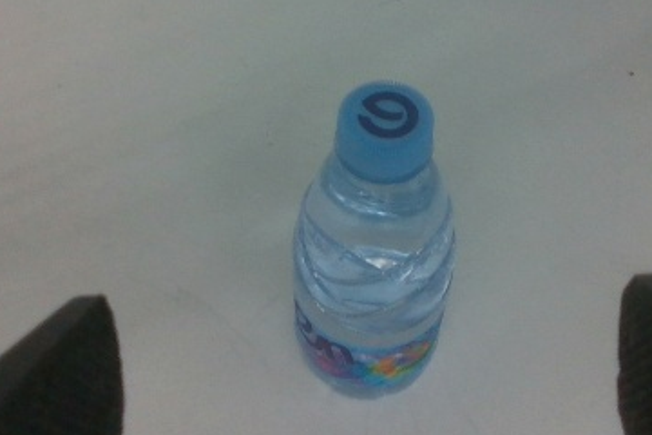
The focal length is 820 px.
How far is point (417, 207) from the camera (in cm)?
28.9
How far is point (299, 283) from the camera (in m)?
0.32
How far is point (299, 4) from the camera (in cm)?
54.4
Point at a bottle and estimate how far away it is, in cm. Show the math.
Pixel: (379, 252)
Opposite edges: (294, 239), (455, 239)
Size in the image = 455 − 294 = 161 px
Actual size ≈ 6.4 cm
Depth = focal length × actual size / size in the image = 820 × 6.4 / 161 = 32.6 cm
